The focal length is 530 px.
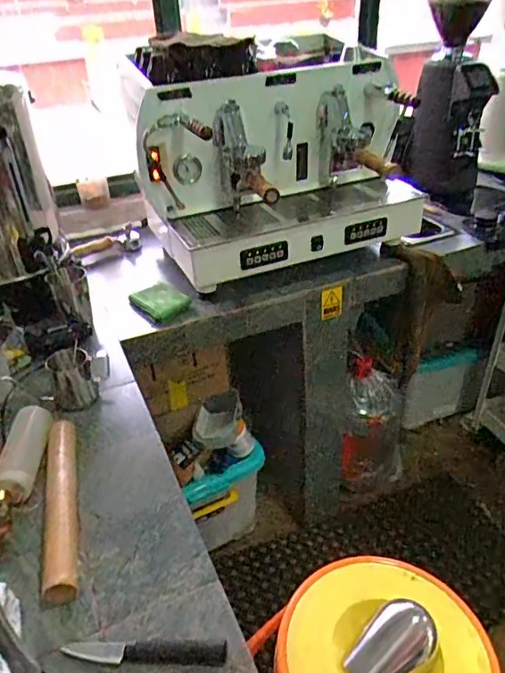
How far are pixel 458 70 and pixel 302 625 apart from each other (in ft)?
4.168

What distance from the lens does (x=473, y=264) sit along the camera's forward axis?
4.976 feet

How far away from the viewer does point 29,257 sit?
1.143 meters

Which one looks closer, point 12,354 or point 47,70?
point 12,354

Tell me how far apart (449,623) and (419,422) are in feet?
4.653

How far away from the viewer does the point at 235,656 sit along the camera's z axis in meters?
0.601

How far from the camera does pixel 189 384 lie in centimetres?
147.5

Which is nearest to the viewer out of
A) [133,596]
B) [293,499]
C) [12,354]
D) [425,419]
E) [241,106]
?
[133,596]

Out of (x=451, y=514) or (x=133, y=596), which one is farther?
(x=451, y=514)

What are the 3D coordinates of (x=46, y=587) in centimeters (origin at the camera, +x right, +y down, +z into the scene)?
(-25.2, 30.7, 64.3)

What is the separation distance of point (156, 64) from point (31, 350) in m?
0.702

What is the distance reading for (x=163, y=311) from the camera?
122.1 centimetres

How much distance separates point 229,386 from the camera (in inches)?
59.77

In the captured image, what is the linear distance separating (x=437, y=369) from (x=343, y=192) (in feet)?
2.600

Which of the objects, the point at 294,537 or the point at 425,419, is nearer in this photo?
the point at 294,537

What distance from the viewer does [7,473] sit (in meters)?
0.771

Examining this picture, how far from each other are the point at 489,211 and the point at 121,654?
61.75 inches

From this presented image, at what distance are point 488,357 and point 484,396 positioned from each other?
17.8cm

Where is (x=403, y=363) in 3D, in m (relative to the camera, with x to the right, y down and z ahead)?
(0.521, 0.094, 1.813)

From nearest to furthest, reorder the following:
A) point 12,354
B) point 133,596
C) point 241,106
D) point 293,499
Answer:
point 133,596 < point 12,354 < point 241,106 < point 293,499

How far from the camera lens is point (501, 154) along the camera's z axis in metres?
1.865

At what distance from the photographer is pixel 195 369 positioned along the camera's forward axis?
4.749ft

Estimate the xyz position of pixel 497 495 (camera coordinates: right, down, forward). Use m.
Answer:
(0.840, 0.546, 1.803)
